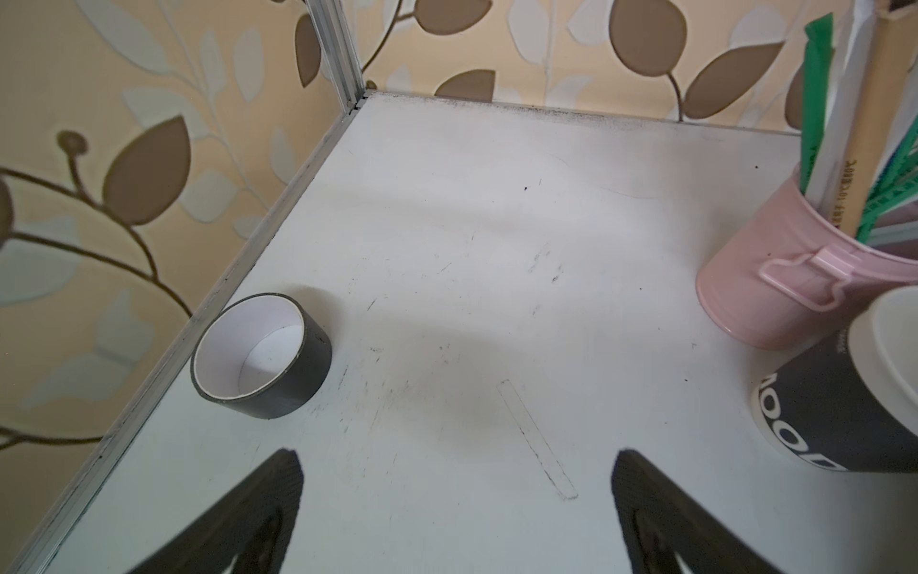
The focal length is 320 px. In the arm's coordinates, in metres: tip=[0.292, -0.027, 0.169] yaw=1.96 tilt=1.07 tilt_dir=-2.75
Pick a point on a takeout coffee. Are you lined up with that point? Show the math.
Takeout coffee: at (819, 407)
Where the gripper would land if lowered vertically: (459, 503)
Error right in the image ≈ 0.218 m
Error up in the image ≈ 0.039 m
Image right, in the arm's axes = (cos(yaw), sin(yaw)) = (cos(1.96), sin(1.96)) = (-0.379, 0.925)
Image up, in the arm's axes = (-sin(yaw), cos(yaw)) = (-0.925, -0.379)
Move = error right × image right + error up × image up = 0.218 × (-0.379, 0.925) + 0.039 × (-0.925, -0.379) = (-0.119, 0.187) m
Goal = tip + move = (0.292, -0.027) + (-0.119, 0.187) = (0.173, 0.160) m
Length of the move = √((-0.119)² + 0.187²) = 0.222 m
Lined up (within 0.02 m)? 0.222 ≥ 0.02, so no
